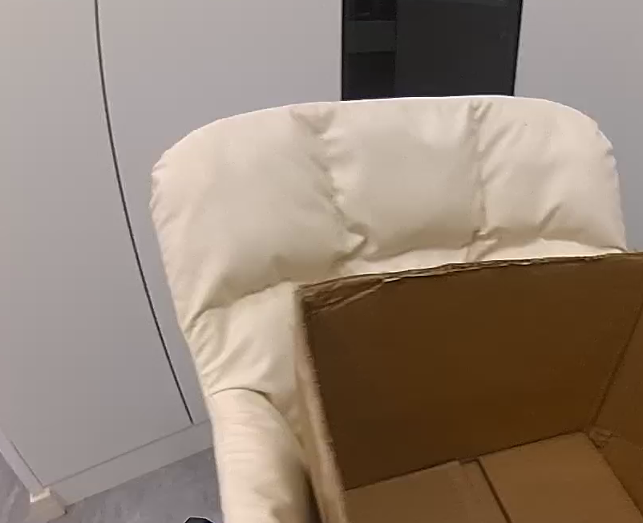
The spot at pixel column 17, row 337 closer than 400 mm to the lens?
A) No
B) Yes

A)

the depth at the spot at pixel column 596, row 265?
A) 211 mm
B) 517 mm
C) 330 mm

C)

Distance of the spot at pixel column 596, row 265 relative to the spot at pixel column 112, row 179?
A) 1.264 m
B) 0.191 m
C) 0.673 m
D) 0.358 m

C)

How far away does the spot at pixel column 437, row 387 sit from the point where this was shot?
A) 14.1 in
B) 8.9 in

A)

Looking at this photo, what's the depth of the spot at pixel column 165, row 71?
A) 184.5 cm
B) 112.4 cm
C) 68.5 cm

C)

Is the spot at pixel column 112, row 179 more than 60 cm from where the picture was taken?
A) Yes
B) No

A)

